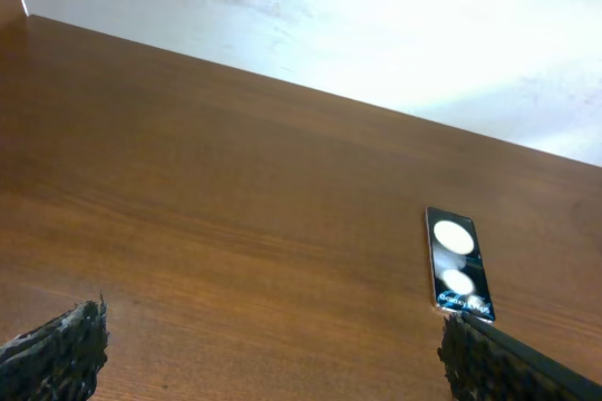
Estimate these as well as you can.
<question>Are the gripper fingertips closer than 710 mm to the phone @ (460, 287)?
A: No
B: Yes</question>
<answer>B</answer>
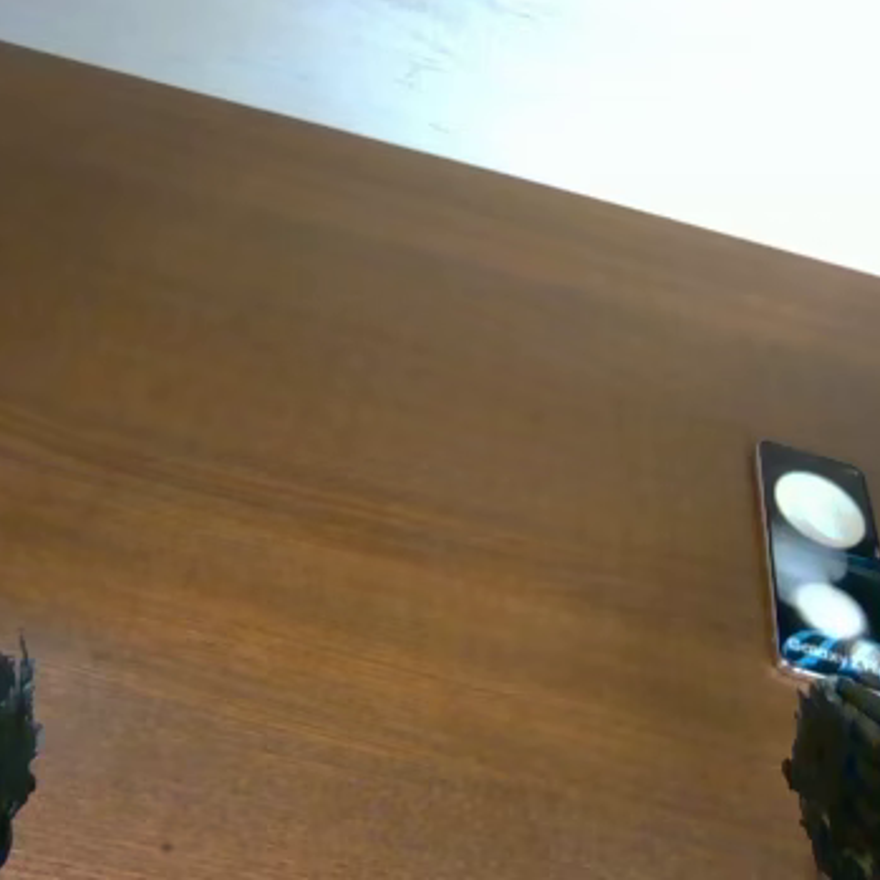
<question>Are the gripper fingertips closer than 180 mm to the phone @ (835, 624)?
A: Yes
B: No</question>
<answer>B</answer>
